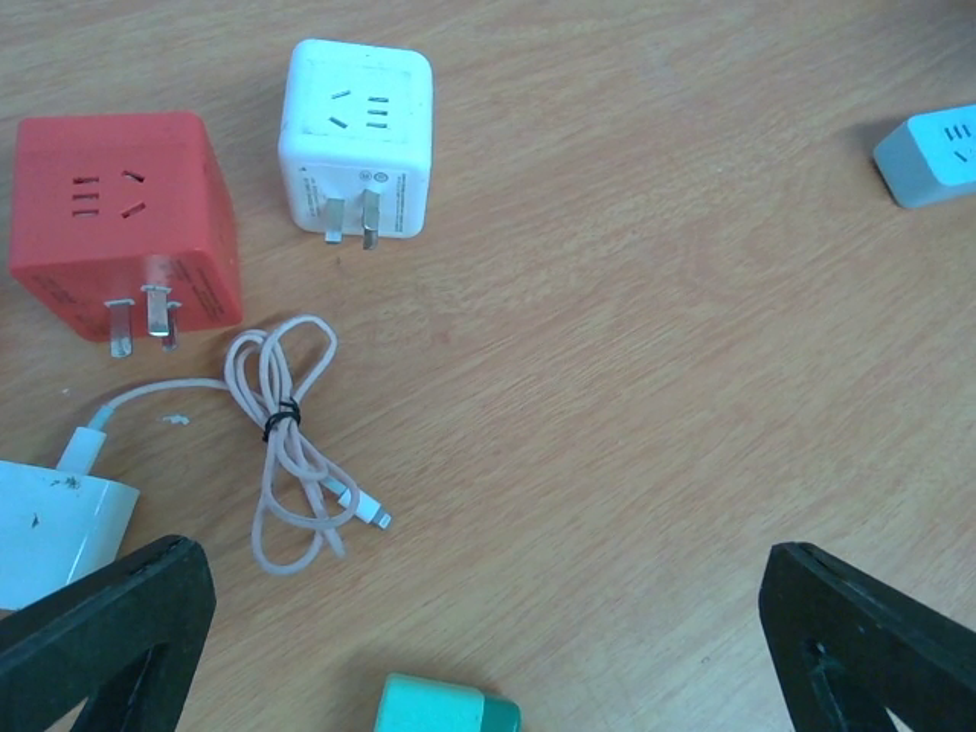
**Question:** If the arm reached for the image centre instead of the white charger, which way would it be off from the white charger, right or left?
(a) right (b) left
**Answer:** a

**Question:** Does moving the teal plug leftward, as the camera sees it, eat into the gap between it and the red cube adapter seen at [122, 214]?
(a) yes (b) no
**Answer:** a

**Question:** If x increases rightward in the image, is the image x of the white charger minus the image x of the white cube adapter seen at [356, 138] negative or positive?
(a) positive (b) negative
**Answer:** b

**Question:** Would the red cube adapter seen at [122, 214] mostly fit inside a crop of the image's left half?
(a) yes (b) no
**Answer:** a

